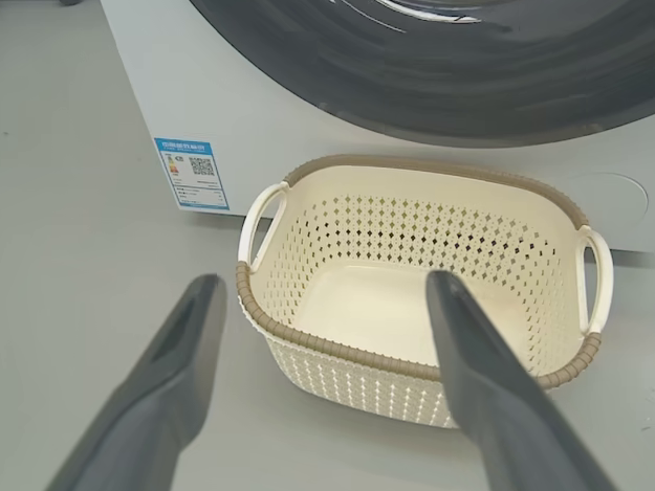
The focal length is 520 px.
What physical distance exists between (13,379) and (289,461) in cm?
29.5

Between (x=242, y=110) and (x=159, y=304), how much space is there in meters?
0.235

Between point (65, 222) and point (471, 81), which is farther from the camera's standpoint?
point (65, 222)

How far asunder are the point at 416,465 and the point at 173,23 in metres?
0.426

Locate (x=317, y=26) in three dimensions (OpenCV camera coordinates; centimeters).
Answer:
(-0.7, -15.8, 36.0)

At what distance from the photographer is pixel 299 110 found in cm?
47.0

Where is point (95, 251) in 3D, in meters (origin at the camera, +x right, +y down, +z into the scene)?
(-0.283, 0.009, 0.624)

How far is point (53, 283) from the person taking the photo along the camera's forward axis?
1.951 ft

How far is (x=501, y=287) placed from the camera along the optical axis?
534 millimetres

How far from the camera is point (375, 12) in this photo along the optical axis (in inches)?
13.83

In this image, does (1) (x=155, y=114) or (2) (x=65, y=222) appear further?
(2) (x=65, y=222)

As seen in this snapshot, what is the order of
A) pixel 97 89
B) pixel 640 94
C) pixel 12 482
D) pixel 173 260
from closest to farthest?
1. pixel 640 94
2. pixel 12 482
3. pixel 173 260
4. pixel 97 89

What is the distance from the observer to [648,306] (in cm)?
53.5

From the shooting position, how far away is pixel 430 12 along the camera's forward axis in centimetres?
34.8

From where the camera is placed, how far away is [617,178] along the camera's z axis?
1.545 ft

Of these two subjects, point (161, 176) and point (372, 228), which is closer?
point (372, 228)

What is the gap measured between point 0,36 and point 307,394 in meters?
1.010

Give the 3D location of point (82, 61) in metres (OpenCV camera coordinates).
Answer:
(-0.458, -0.342, 0.918)

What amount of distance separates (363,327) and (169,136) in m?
0.281

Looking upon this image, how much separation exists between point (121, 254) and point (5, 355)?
0.518 ft

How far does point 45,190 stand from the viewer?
0.699 m

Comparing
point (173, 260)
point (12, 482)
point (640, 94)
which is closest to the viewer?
point (640, 94)

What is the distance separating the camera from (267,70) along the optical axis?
0.389 meters
